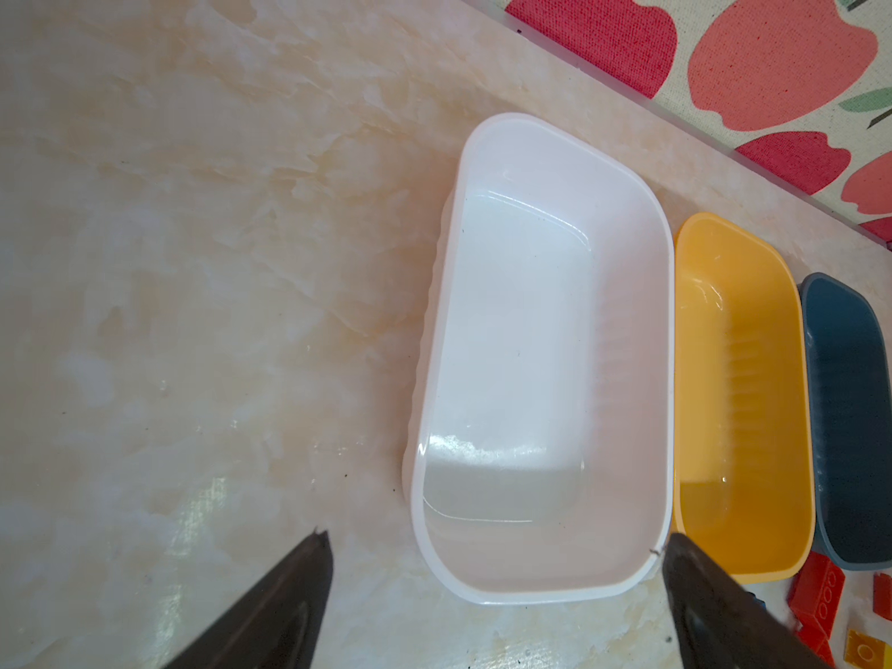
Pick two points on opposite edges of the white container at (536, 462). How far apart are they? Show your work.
Physical span ≈ 24.4 cm
Opposite edges: (536, 602), (541, 121)
Apparent span = √((541 - 536)² + (602 - 121)²) = 481 px
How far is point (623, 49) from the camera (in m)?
0.377
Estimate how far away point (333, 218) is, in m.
0.230
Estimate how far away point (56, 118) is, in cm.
17.9
